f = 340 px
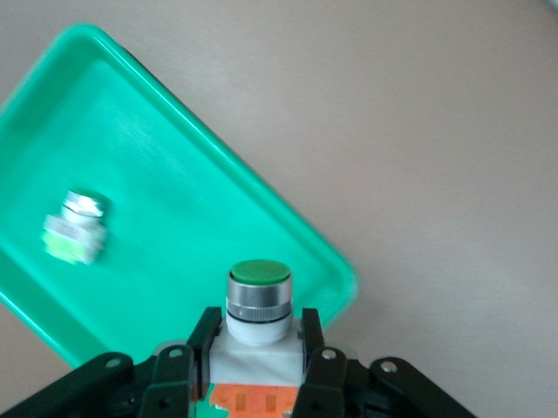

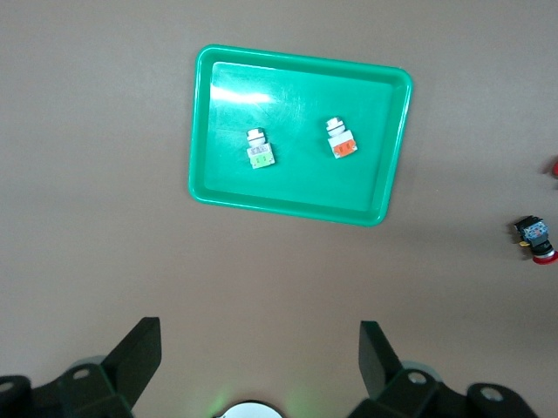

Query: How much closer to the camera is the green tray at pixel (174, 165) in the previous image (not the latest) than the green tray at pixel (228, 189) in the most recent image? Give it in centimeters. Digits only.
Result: 28.4
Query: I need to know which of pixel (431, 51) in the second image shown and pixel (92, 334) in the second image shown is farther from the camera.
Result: pixel (92, 334) in the second image shown
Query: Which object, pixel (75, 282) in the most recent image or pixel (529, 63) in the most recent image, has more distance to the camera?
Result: pixel (75, 282) in the most recent image
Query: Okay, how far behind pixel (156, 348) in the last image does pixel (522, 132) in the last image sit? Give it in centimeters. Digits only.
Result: 39.7
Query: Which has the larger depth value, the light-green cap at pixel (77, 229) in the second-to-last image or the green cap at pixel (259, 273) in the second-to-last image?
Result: light-green cap
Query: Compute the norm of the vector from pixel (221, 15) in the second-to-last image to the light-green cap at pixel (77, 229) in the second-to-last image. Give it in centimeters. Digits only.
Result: 22.8
